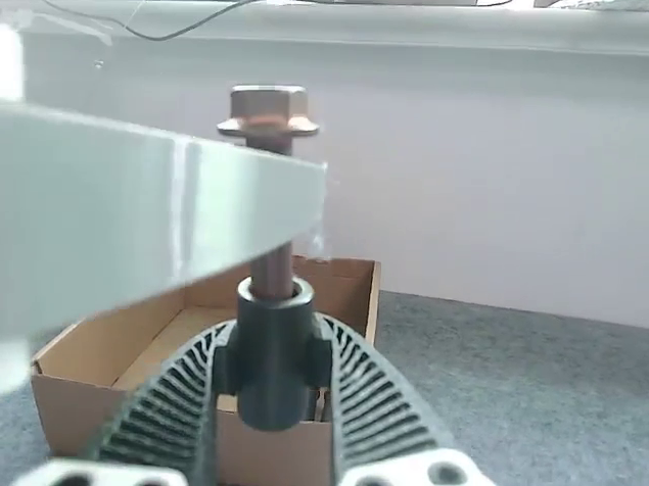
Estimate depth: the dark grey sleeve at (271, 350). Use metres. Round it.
0.10 metres.
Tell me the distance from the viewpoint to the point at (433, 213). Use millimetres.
427 millimetres.
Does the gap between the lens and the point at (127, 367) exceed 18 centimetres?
Yes.
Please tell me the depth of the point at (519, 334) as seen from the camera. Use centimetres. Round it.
40 centimetres.
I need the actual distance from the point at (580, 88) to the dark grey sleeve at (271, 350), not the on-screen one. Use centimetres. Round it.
36 centimetres.
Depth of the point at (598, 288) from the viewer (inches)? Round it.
16 inches.
